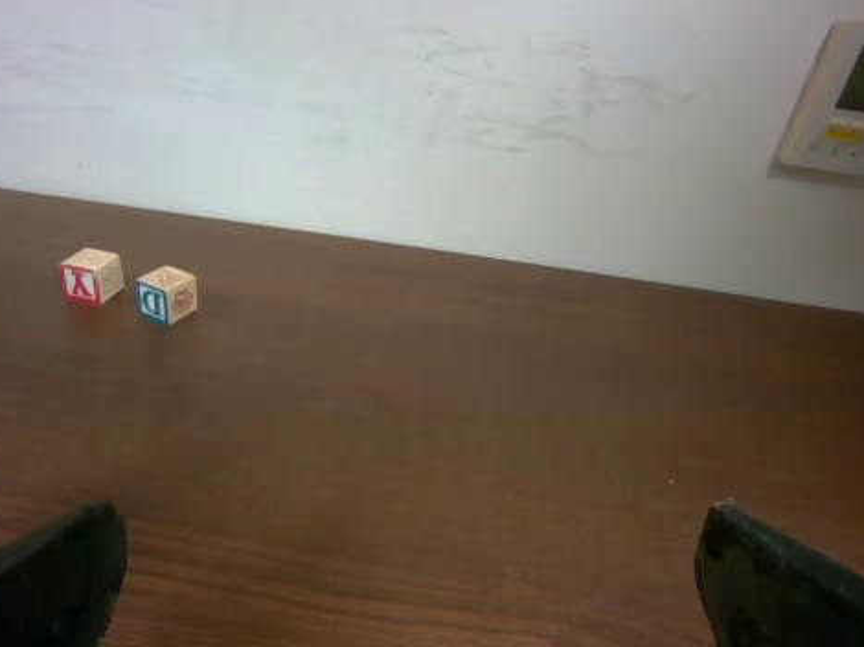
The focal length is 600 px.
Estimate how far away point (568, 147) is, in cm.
57.3
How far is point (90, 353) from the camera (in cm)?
39.9
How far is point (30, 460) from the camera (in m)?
0.31
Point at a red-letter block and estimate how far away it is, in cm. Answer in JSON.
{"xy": [92, 272], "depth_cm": 43.9}
